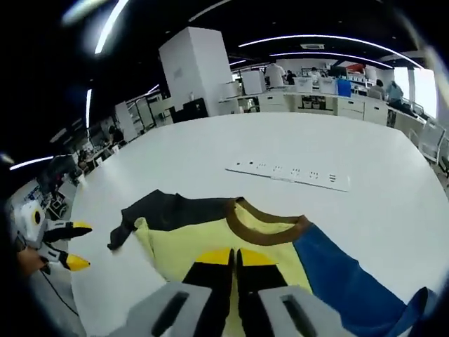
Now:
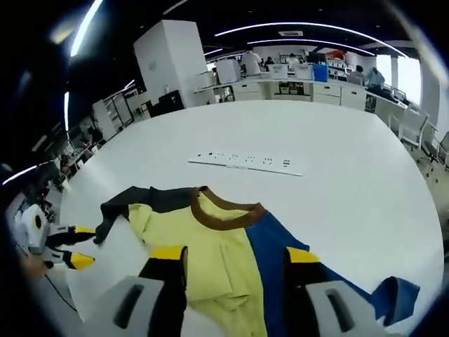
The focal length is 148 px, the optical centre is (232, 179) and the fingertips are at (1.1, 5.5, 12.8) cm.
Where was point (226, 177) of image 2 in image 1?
[267, 190]
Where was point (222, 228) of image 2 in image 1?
[266, 243]
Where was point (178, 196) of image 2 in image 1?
[210, 206]
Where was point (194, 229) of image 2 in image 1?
[232, 244]
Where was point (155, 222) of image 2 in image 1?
[182, 233]
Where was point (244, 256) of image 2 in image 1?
[293, 273]
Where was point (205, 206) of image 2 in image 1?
[243, 218]
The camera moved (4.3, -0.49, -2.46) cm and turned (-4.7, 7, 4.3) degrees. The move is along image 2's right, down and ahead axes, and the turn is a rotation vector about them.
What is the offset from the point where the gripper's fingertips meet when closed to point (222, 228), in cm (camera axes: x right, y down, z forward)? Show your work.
Same point in image 1: (266, 243)
Lens distortion: too large to triangulate
Depth ≈ 22.0 cm
Right of the camera ≈ -1.5 cm
Down from the camera ≈ 7.6 cm
From the fingertips = (right, down, depth) − fingertips = (-1.5, 7.6, 22.0) − (1.1, 5.5, 12.8) = (-2.6, 2.1, 9.2) cm
Between the fingers? no
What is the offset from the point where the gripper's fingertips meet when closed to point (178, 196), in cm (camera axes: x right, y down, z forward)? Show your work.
Same point in image 1: (210, 206)
Lens distortion: too large to triangulate
Depth ≈ 29.7 cm
Right of the camera ≈ -11.3 cm
Down from the camera ≈ 3.6 cm
From the fingertips = (right, down, depth) − fingertips = (-11.3, 3.6, 29.7) − (1.1, 5.5, 12.8) = (-12.4, -1.9, 16.9) cm
Between the fingers? no
